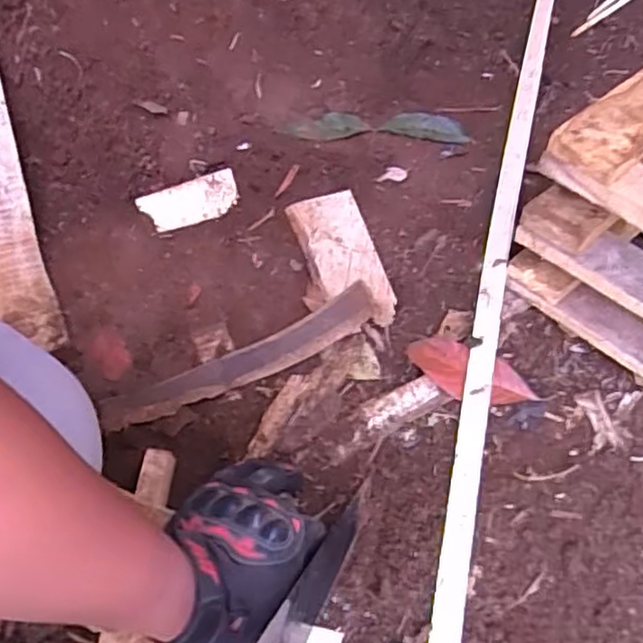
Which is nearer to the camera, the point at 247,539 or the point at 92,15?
the point at 247,539

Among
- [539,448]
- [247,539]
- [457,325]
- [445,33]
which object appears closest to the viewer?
[247,539]

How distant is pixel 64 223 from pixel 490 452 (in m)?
0.513

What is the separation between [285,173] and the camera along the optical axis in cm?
75.6

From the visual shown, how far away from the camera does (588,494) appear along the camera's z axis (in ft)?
1.922

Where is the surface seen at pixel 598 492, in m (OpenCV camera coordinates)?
(0.245, 0.151, 0.587)

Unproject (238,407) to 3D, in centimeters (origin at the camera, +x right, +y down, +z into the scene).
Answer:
(-7.7, 8.0, 63.7)

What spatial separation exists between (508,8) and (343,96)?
11.13 inches

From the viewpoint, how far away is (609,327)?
2.087ft

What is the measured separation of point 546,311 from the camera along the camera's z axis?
2.179 ft

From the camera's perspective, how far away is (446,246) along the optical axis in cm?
73.1

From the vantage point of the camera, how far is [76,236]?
0.740 m

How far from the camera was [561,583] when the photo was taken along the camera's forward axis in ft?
1.813

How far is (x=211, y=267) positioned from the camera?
0.720m

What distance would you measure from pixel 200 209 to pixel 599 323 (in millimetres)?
438

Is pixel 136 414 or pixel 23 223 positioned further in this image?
pixel 23 223

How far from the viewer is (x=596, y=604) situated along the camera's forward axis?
54.7 centimetres

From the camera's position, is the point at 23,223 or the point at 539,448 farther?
the point at 23,223

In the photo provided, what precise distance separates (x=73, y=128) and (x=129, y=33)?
0.133 m

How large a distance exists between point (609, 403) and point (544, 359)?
0.073 meters

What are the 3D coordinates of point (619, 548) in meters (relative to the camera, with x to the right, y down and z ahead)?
(0.254, 0.192, 0.565)

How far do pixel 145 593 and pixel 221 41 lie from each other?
0.667 metres

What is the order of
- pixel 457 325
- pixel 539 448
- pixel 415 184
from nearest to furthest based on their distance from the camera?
pixel 539 448, pixel 457 325, pixel 415 184
